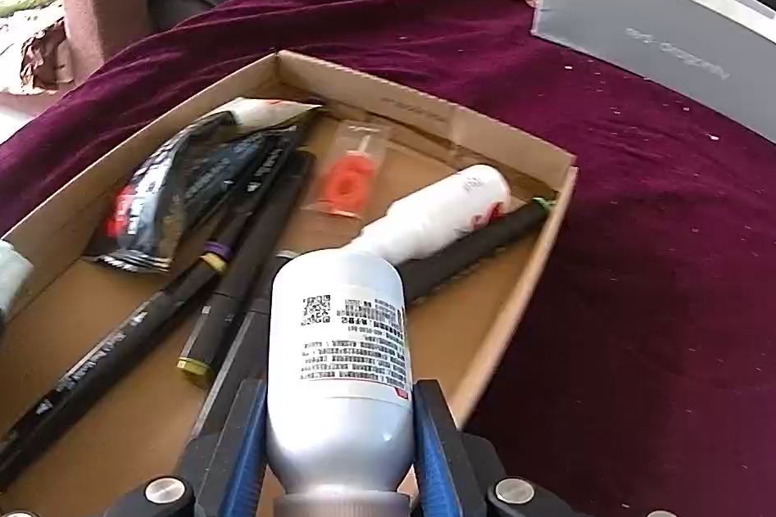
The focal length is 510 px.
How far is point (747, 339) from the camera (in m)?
0.21
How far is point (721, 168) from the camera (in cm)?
30.3
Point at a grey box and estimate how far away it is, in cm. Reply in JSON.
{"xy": [632, 7], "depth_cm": 33.9}
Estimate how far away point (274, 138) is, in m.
0.26
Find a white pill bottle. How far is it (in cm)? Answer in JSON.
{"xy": [341, 443], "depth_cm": 9.5}
